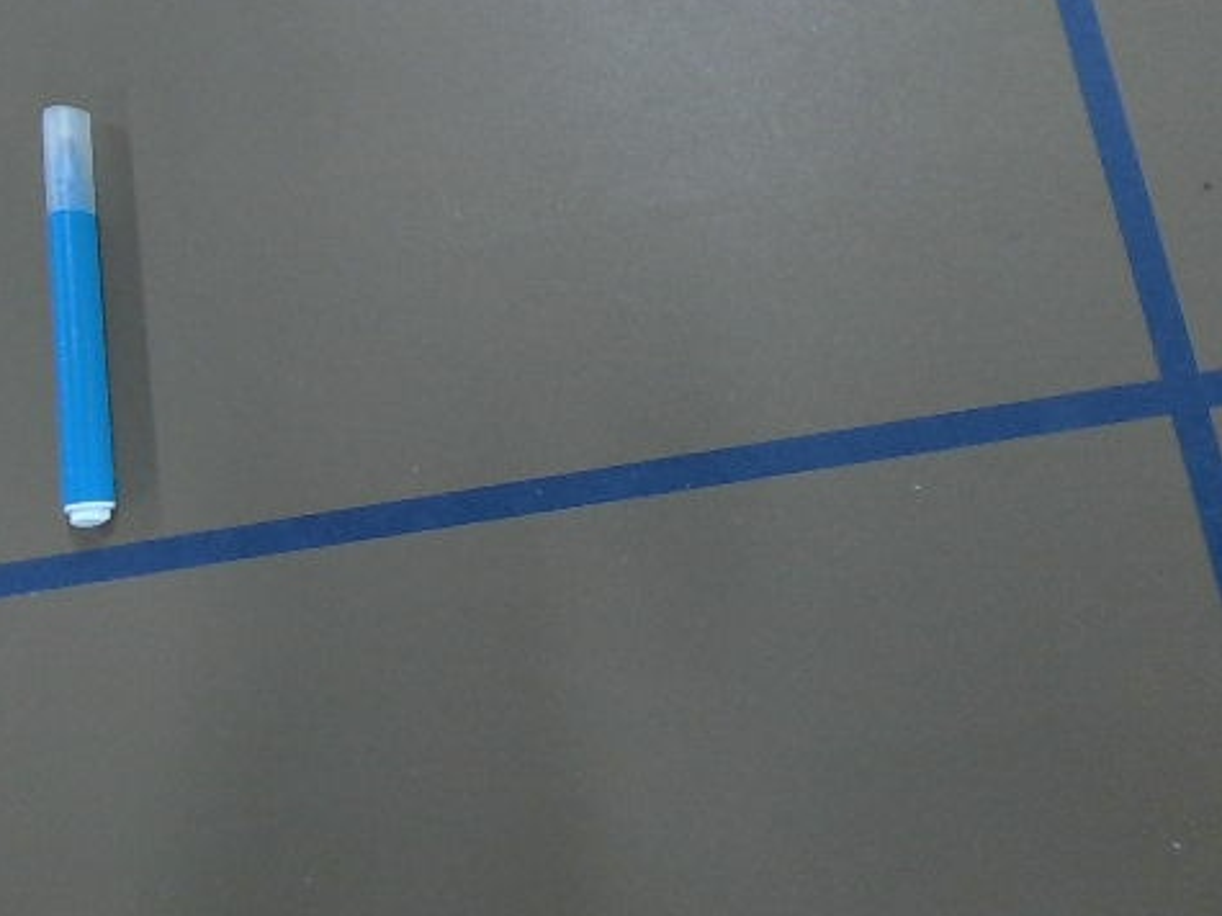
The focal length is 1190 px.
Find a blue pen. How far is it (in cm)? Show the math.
Location: (68, 145)
Edges: (66, 105), (91, 527)
Size in the image = √((91 − 66)² + (527 − 105)²) = 423 px
Physical size ≈ 13.5 cm
Distance from the camera = focal length × physical size ÷ size in the image = 1190 × 13.5 ÷ 423 = 38.0 cm
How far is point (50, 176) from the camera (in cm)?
37.7
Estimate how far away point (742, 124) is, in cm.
36.0
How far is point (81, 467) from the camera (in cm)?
35.4
